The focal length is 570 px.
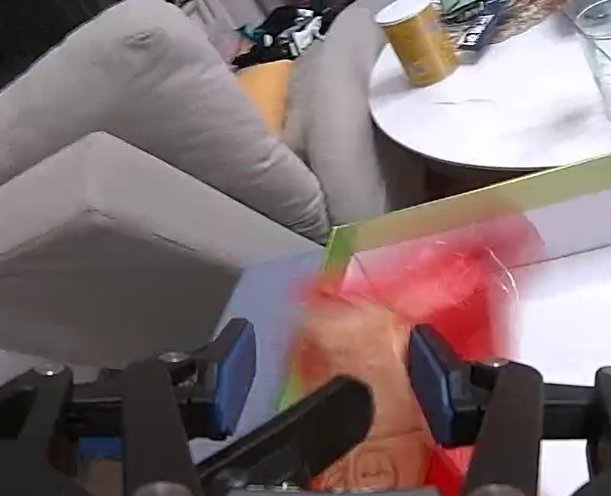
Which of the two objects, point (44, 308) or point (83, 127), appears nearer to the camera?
point (83, 127)

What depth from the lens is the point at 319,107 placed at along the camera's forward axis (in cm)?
77.4

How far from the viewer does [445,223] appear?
12.95 inches

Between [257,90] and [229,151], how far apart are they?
531mm

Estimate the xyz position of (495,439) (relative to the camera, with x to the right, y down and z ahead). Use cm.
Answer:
(2.5, 2.6, 7.1)

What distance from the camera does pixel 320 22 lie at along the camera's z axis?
55.81 inches

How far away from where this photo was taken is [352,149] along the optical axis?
0.750m

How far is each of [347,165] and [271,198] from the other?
15.6cm

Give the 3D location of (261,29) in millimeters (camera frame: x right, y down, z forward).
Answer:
(-138, -651, 1616)

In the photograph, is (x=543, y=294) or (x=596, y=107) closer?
(x=543, y=294)

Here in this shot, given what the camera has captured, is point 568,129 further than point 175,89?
Yes

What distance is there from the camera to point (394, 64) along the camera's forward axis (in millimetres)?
908

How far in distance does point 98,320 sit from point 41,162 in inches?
9.83

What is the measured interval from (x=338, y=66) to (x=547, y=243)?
1.923ft

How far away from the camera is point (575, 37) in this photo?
2.208 ft

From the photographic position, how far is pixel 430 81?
0.787m

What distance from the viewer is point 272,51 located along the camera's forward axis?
1.447m

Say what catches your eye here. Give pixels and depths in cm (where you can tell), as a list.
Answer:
- green-rimmed white box (554, 186): 29.2 cm
- bag (372, 340)
